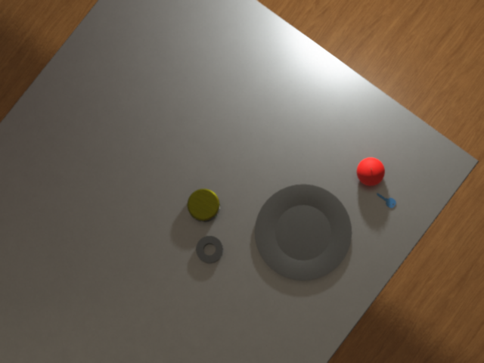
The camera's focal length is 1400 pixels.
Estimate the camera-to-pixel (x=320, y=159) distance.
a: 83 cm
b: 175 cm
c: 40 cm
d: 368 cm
d
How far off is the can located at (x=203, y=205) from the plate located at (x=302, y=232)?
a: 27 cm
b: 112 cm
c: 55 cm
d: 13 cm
a
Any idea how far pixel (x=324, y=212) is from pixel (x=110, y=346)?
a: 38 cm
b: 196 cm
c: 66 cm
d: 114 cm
c
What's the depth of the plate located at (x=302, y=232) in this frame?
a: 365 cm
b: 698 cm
a
